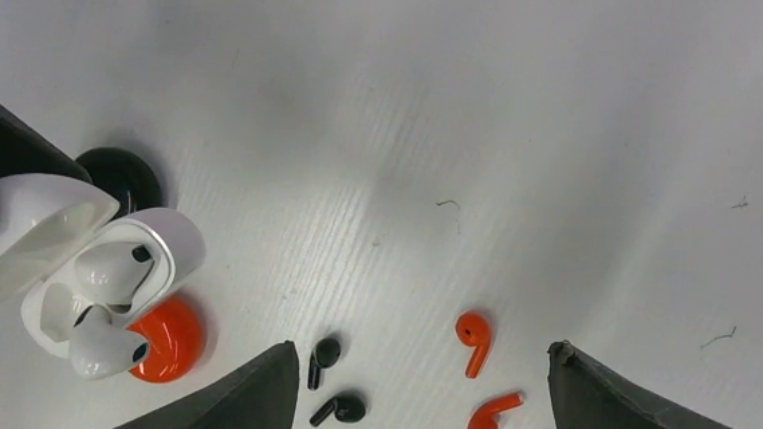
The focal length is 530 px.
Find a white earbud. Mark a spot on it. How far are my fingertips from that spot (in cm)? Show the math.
Where the fingertips would meet: at (422, 353), depth ≈ 14.9 cm
White earbud: at (102, 349), depth ≈ 11.9 cm
Ahead = object depth - fingertip depth = 11.9 - 14.9 = -3.0 cm
Right of the fingertips ≈ -7.3 cm
Down from the fingertips ≈ -0.4 cm
Distance = sqrt(ahead^2 + right^2 + down^2) = sqrt((-3.0)^2 + (-7.3)^2 + (-0.4)^2) = 7.9 cm
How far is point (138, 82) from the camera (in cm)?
25.8
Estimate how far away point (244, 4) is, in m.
0.24
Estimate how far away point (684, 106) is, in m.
0.21
